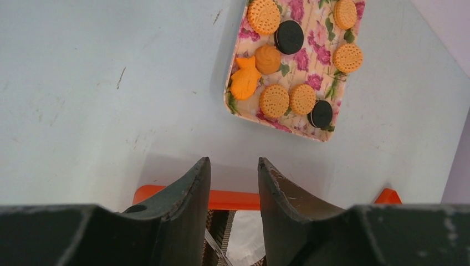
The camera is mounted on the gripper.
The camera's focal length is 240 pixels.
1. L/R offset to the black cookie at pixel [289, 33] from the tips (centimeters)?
right: 7.7 centimeters
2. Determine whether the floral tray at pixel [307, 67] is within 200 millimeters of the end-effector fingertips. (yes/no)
no
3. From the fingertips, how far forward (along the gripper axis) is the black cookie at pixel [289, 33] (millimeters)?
239 millimeters
